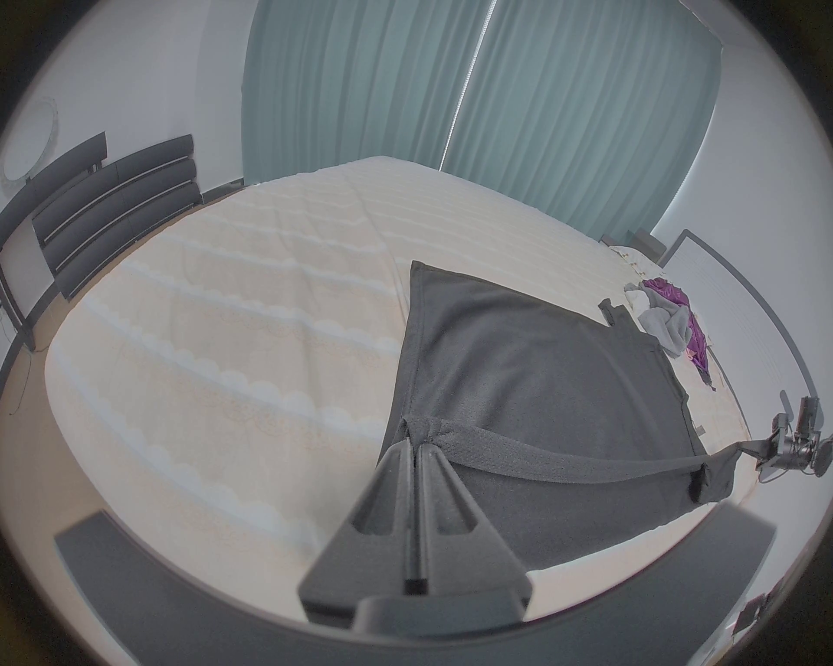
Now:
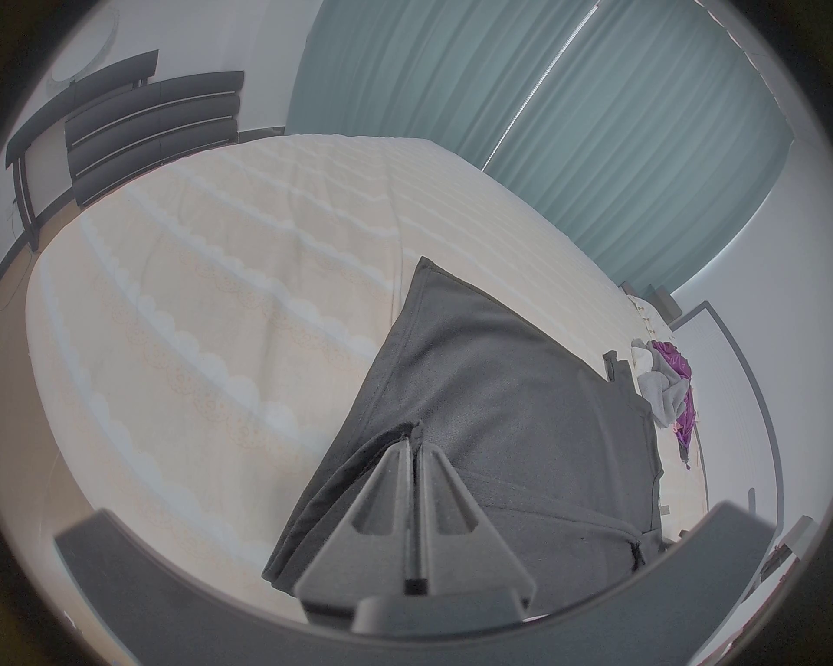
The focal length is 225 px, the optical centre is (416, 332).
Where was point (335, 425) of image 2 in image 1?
[384, 412]
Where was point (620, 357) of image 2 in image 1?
[615, 303]
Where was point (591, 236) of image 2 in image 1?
[558, 201]
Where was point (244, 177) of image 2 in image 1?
[234, 231]
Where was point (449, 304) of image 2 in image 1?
[447, 293]
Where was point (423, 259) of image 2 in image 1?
[414, 262]
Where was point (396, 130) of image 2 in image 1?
[349, 154]
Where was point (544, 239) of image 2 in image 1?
[515, 217]
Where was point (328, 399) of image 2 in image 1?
[372, 393]
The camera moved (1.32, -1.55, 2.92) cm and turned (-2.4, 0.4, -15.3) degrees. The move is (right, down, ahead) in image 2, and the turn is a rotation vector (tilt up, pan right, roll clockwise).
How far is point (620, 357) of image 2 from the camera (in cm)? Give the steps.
In image 1: (615, 303)
Lens distortion: too large to triangulate
Estimated depth ≈ 43.2 cm
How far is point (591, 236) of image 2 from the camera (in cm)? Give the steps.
In image 1: (558, 201)
Lens distortion: too large to triangulate
Estimated depth ≈ 118.4 cm
